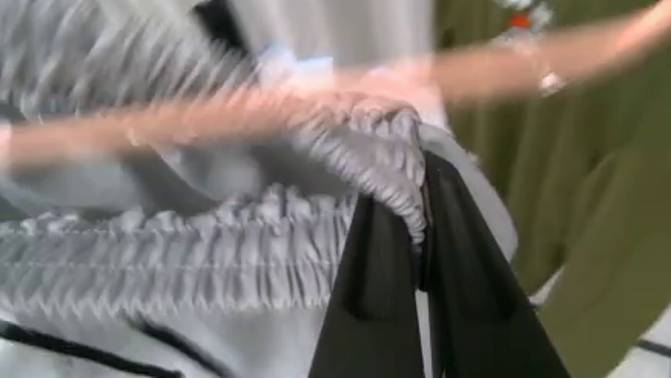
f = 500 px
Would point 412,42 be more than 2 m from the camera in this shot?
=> No
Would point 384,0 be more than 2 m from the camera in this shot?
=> No
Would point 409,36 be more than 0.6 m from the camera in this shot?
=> Yes
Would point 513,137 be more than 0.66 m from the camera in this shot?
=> No
